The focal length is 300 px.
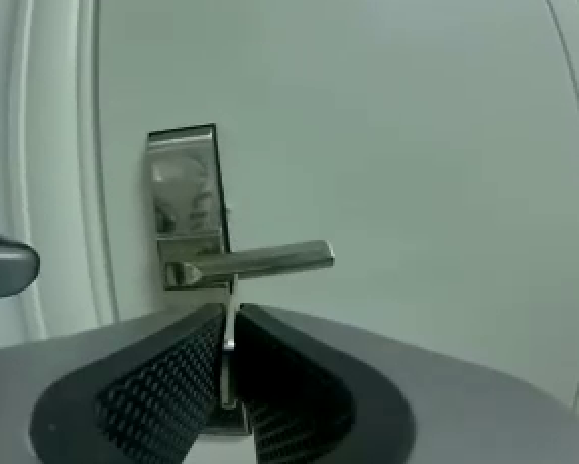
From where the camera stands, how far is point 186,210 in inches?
10.27

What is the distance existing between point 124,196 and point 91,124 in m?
0.086

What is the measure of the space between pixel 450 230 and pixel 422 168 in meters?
0.066

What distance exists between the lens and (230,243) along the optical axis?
0.276 m

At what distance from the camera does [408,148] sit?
27.3 cm

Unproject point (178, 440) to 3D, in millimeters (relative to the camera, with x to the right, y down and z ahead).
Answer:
(-31, 66, 85)

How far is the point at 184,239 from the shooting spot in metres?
0.263

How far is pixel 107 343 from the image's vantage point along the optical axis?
7.0cm

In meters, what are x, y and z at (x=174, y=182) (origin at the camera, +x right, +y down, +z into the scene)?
(-0.103, -0.043, 0.258)

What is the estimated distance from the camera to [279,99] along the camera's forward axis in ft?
0.853

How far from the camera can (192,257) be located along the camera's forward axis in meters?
0.264

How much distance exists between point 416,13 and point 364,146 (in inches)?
6.03

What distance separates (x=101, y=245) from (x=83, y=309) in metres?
0.072

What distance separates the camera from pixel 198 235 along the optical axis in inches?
10.34

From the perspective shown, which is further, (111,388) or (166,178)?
(166,178)

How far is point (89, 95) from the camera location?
25.0 cm

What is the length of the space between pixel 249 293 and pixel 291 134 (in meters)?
0.151

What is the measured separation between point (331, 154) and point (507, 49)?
23.3 centimetres

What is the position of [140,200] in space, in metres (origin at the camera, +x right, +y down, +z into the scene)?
(-0.141, -0.026, 0.267)
